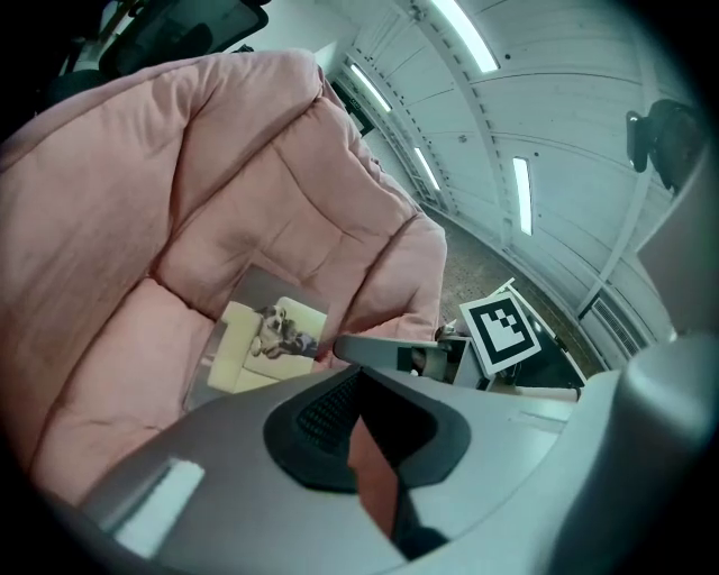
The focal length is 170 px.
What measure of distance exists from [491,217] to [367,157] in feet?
14.334

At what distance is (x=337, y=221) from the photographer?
363 millimetres

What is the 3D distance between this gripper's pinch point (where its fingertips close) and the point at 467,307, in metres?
0.100

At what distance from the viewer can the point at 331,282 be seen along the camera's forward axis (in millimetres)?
371

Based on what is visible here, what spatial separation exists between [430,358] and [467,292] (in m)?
3.989

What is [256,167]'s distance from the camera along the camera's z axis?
0.236 metres

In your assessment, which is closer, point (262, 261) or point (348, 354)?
point (348, 354)

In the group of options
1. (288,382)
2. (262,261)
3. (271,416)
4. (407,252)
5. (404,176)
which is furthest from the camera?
(404,176)

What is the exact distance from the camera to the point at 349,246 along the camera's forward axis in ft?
1.281

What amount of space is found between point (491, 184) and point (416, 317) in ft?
12.424

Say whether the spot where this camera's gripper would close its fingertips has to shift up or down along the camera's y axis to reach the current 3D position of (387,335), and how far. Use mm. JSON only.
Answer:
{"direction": "down", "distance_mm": 49}

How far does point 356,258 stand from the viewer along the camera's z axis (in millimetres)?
399

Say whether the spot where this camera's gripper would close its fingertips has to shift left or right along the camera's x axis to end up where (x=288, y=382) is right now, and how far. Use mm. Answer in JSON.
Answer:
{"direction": "left", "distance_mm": 47}

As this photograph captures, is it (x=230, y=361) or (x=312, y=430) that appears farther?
(x=230, y=361)

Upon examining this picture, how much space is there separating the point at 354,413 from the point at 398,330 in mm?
265

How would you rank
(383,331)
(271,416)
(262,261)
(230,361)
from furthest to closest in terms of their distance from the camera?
(383,331), (262,261), (230,361), (271,416)

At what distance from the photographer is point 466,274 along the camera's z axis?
355.8cm

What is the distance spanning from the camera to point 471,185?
3069 mm

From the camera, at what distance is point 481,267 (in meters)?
3.405

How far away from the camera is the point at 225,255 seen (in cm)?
23.5

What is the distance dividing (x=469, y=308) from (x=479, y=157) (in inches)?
148.28

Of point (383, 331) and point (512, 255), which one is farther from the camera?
point (512, 255)

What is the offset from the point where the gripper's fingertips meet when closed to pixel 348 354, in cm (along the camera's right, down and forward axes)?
(-1.7, 0.9, 4.0)

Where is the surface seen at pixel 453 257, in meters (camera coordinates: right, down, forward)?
(2.411, -0.748, 3.948)

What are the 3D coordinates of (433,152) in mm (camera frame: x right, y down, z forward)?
(1840, -3333, 3326)

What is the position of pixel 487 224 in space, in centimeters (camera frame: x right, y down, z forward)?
(322.0, -158.4, 350.8)

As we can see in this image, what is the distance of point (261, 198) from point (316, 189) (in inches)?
4.32
